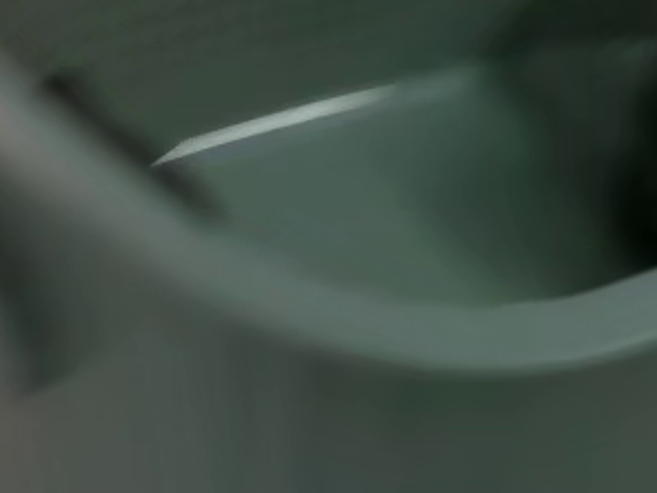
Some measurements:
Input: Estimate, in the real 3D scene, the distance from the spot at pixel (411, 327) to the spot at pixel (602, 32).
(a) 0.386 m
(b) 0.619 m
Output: (a) 0.386 m
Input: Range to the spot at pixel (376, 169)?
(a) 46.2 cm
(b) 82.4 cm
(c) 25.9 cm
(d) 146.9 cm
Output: (a) 46.2 cm
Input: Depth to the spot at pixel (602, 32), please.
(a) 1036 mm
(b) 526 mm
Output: (b) 526 mm
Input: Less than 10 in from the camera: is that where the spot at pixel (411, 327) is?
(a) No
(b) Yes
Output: (b) Yes
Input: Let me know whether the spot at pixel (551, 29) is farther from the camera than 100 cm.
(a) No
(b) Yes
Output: (a) No
